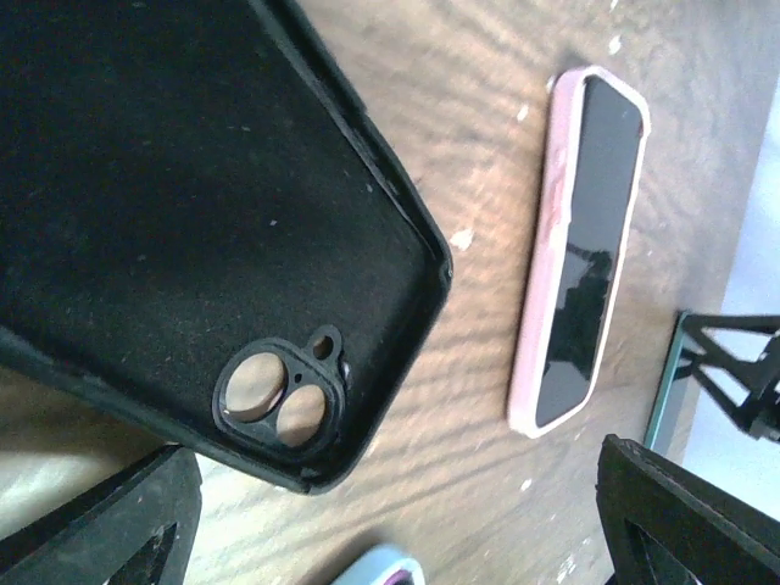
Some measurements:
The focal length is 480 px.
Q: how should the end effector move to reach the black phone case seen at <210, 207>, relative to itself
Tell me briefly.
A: Move 37 millimetres to the left, 48 millimetres up and 20 millimetres forward.
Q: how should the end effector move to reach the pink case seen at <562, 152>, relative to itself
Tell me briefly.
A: Move 63 millimetres to the right, 45 millimetres up and 117 millimetres forward.
